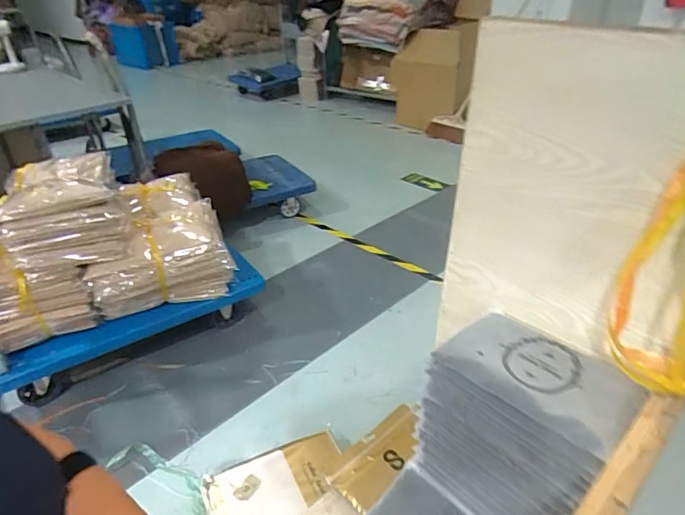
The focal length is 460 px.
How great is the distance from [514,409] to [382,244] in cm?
177.4

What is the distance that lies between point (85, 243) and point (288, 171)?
127.3cm

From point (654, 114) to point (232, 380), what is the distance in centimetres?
126.7

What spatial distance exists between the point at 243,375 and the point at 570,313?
1068 millimetres

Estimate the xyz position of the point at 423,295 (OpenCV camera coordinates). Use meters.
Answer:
(0.310, 0.149, 1.764)

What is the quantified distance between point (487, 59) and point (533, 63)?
0.179 ft

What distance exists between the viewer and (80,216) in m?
1.15

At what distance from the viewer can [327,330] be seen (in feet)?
5.26

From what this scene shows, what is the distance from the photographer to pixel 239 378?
4.668 ft

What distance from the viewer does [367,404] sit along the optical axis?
1.36 meters

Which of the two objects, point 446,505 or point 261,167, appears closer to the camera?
point 446,505

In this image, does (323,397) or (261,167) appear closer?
(323,397)

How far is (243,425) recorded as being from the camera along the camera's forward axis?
1.29 metres

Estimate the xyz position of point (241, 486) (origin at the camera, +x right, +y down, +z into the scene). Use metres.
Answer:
(-0.239, 0.538, 1.045)

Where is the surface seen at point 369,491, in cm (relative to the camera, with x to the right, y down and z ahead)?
(4.8, 42.2, 80.4)

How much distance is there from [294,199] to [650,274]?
1.92m

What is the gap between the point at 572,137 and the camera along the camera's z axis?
0.53 metres

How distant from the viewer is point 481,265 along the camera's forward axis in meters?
0.69

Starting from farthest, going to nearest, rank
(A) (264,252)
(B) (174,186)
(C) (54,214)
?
(A) (264,252) → (B) (174,186) → (C) (54,214)

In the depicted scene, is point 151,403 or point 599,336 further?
point 151,403

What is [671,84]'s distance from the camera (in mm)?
446

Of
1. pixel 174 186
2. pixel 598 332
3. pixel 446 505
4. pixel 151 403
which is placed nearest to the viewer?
pixel 598 332

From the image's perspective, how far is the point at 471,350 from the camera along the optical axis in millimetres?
570
